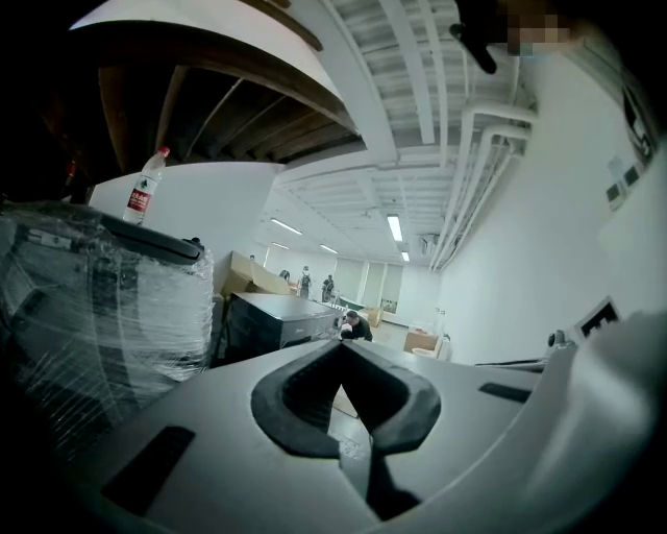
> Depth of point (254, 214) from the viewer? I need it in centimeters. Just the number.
182.0
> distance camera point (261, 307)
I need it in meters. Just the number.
0.725
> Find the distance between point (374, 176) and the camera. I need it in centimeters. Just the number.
200.2
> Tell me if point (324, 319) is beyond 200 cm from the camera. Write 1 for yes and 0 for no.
0
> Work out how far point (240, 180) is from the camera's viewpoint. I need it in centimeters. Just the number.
150.3
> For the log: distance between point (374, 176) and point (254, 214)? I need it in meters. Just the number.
1.695
